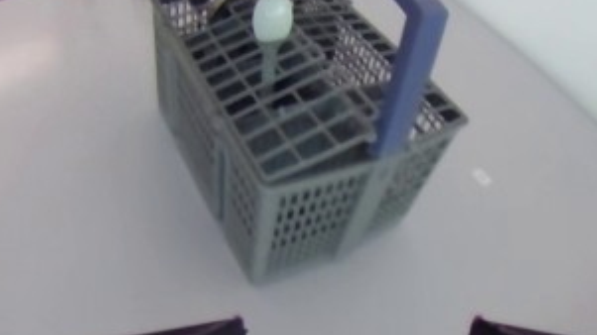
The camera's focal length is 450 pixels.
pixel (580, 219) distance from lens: 40.2 cm
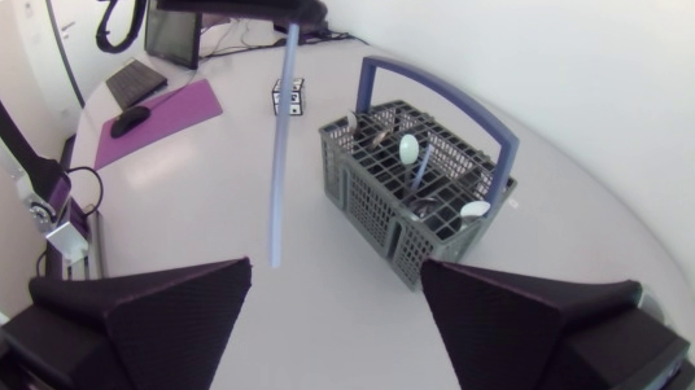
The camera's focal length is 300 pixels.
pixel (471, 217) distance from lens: 27.5 cm
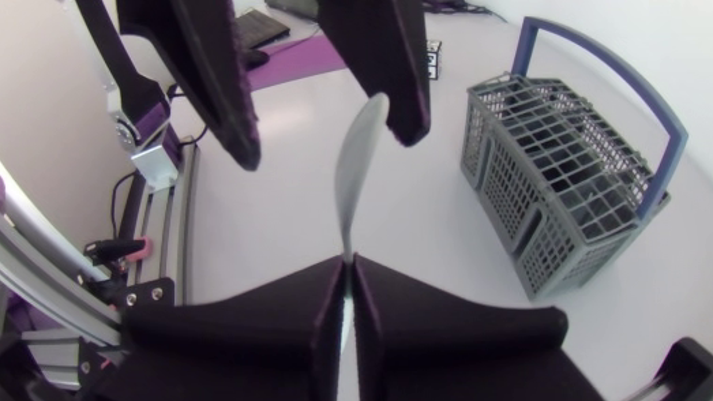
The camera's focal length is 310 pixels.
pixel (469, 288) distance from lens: 29.4 cm
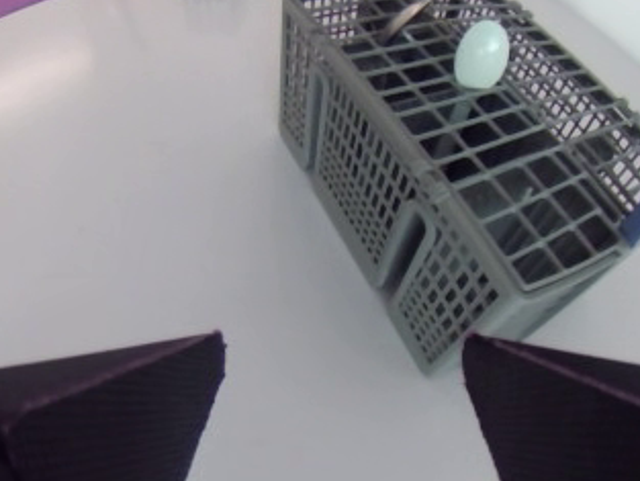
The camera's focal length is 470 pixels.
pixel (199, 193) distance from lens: 30.4 cm
